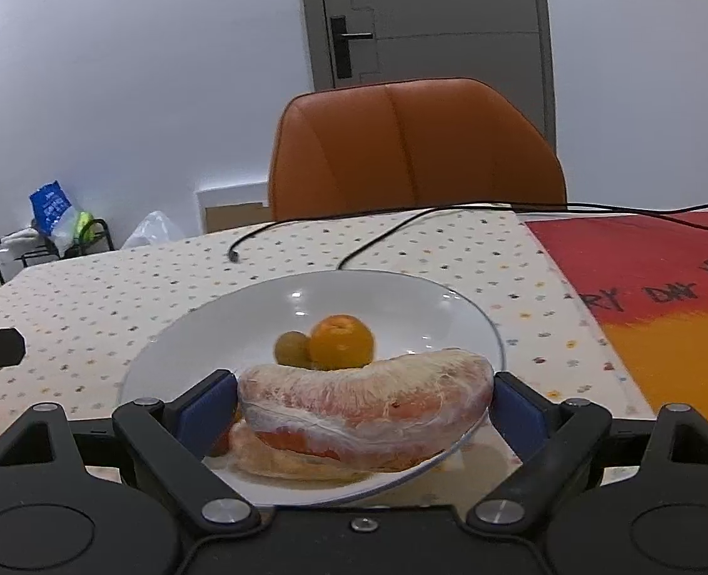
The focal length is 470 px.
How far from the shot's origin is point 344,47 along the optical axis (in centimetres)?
150.1

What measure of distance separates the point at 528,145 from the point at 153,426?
72.1 centimetres

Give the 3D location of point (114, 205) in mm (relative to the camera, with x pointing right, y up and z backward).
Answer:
(-1026, 341, -1794)

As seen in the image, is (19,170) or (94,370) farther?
(19,170)

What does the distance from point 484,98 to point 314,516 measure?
756 millimetres

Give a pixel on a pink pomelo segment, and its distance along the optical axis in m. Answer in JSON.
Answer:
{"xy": [364, 403], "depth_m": 0.121}

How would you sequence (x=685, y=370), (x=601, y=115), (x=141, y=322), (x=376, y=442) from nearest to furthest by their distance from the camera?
(x=376, y=442), (x=685, y=370), (x=141, y=322), (x=601, y=115)

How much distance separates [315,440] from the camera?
0.117 meters

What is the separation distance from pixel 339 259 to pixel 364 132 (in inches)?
12.01

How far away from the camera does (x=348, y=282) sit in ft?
1.055

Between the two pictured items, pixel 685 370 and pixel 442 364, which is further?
pixel 685 370

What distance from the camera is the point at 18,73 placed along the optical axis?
60.87 inches

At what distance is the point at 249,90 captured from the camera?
158.5cm

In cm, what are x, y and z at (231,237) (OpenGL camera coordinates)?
(-14.9, 5.9, -55.3)

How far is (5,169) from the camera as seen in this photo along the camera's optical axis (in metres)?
1.741

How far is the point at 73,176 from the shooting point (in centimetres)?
174.6

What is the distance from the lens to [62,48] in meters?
1.507

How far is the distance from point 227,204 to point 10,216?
1220 millimetres

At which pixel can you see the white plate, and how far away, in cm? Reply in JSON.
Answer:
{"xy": [239, 327], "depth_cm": 30.8}
